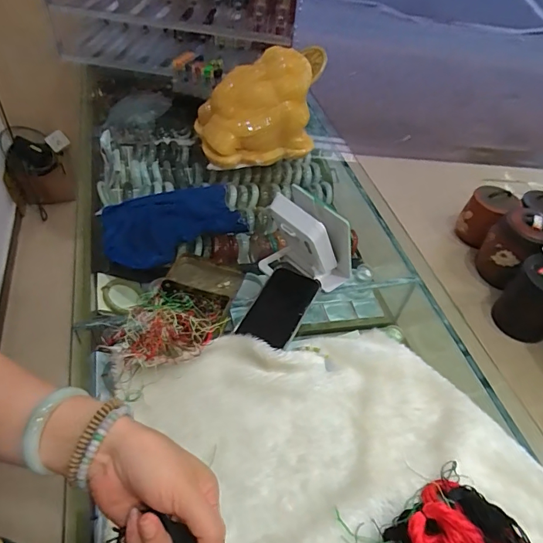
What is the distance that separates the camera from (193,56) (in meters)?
1.076

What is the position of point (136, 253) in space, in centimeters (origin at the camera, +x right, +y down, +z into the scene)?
(-22.3, -2.9, 71.6)

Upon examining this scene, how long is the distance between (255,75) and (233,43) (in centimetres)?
45.7

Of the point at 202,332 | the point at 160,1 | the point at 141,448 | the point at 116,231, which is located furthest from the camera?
the point at 160,1

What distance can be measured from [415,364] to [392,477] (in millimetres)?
166

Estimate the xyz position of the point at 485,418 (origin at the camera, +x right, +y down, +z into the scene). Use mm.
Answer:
(276, 191, 544)

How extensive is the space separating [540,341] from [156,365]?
1761mm

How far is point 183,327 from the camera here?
22.35 inches

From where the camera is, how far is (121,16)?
46.16 inches

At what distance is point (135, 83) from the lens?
1260 mm

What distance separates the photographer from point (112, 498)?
290mm

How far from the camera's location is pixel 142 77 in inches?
49.02

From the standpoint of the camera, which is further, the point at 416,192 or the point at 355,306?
the point at 416,192

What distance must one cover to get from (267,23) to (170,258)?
850 millimetres

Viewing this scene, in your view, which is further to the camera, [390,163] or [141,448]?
[390,163]

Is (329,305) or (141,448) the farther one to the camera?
(329,305)

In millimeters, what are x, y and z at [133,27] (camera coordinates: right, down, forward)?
(-409, -717, 1336)

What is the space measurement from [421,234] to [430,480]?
1.781m

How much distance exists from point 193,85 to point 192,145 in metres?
0.137

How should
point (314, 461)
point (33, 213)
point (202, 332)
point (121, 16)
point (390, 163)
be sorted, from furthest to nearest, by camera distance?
point (390, 163), point (33, 213), point (121, 16), point (202, 332), point (314, 461)

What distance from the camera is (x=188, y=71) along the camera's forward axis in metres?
1.069

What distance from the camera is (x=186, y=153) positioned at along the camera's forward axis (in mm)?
1076

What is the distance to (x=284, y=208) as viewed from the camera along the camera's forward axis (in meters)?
0.632
